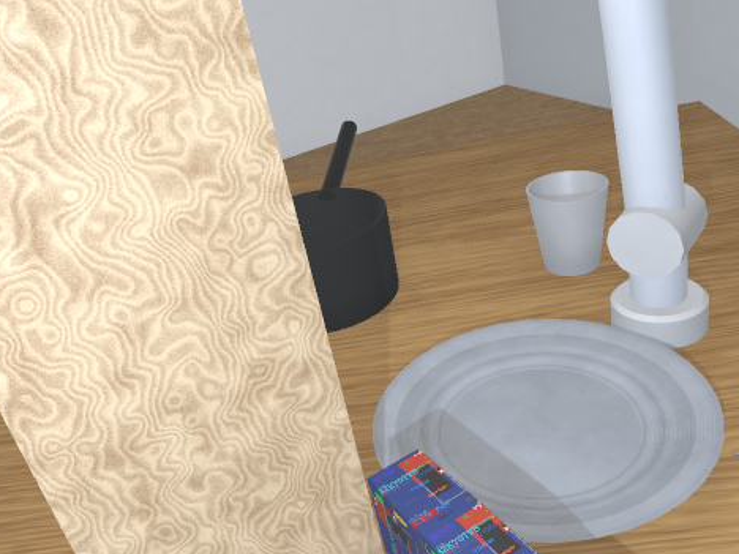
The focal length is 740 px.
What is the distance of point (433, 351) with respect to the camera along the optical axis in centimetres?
67.3

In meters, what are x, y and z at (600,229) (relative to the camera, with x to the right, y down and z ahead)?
(0.233, -0.048, 0.760)

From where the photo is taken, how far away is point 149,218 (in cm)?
33.4

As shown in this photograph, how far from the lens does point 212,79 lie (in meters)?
0.325

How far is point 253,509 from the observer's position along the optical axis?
1.373ft

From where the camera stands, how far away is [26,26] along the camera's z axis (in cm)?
28.5

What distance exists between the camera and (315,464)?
428 mm

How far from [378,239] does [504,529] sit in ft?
1.355

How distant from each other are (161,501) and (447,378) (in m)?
0.317

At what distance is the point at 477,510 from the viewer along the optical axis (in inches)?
16.07

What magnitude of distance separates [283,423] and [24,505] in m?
0.344

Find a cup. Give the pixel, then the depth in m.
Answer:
(569, 221), 0.741 m

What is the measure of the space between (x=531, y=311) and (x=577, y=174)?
0.535 ft

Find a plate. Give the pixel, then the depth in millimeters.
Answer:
(558, 425), 581 millimeters

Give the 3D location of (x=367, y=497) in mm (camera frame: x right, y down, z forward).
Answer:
(-2, 136, 455)

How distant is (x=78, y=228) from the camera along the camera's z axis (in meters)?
0.321
